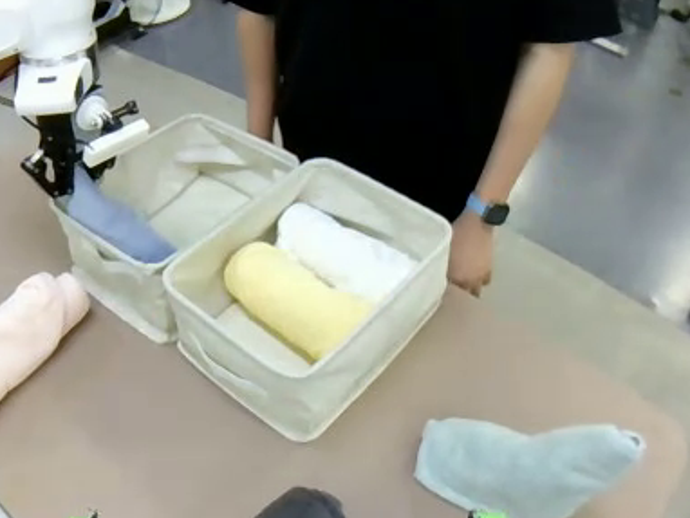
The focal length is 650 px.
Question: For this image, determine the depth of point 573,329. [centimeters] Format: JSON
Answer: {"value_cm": 198.5}

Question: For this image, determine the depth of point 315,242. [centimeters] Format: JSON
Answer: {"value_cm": 80.2}

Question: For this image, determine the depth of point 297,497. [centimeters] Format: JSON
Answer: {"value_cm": 60.9}

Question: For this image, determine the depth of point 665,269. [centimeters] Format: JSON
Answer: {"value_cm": 216.9}

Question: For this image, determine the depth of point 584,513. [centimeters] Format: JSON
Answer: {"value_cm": 65.4}

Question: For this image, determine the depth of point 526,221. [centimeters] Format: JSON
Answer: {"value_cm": 229.3}

